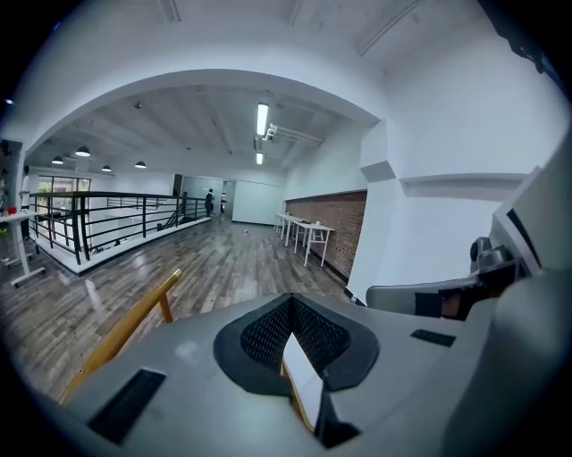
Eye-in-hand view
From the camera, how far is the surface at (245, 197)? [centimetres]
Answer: 545.4
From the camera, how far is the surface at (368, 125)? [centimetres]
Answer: 122.5
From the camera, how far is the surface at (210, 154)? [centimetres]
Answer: 470.5
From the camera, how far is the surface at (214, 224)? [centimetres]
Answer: 527.2
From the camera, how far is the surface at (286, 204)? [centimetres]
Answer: 589.1
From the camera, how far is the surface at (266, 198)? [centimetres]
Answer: 567.3
